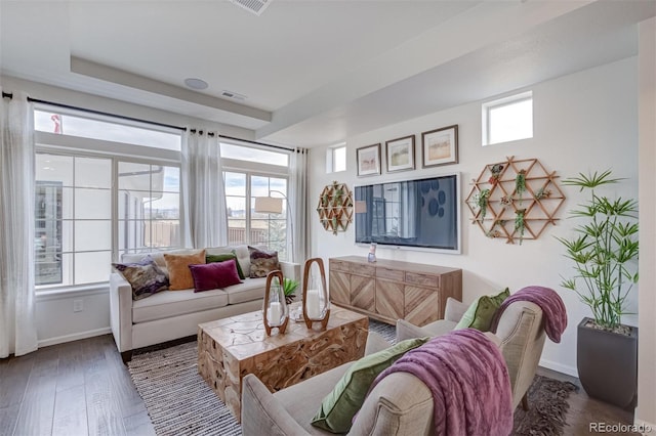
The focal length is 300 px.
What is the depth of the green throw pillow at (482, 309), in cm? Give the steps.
Edges: (455, 328), (508, 288)
Real size ≈ 36.4 cm
Size in pixels = √((508 − 455)² + (328 − 288)²) = 66 px
Depth = focal length × real size / size in pixels = 300 × 36.4 / 66 = 165.5 cm
